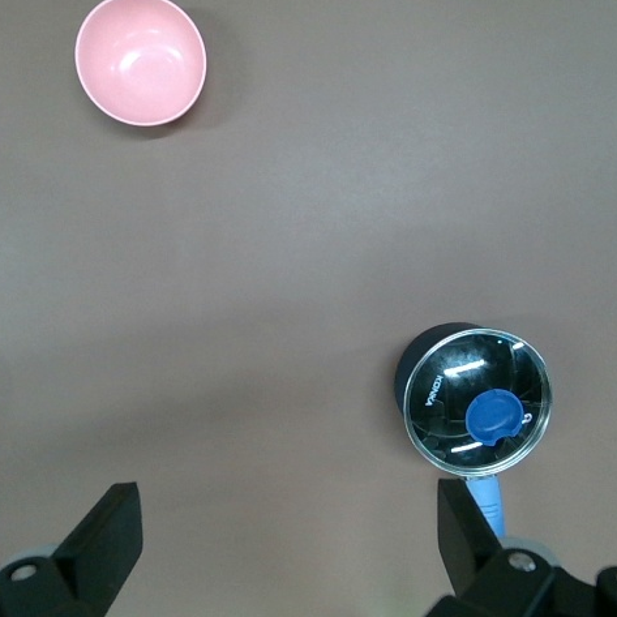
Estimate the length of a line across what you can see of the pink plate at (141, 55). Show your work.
True span ≈ 13.4 cm
Edge pixels: (76, 59), (205, 59)
Span in pixels = 205 - 76 = 129 px
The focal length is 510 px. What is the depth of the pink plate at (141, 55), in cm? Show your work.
Depth = focal length · true span / span in pixels = 510 · 13.4 / 129 = 53.0 cm
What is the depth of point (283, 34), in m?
0.578
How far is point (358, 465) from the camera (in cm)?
65.5
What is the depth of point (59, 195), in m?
0.590
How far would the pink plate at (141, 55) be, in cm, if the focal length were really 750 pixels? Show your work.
Depth = focal length · true span / span in pixels = 750 · 13.4 / 129 = 77.9 cm
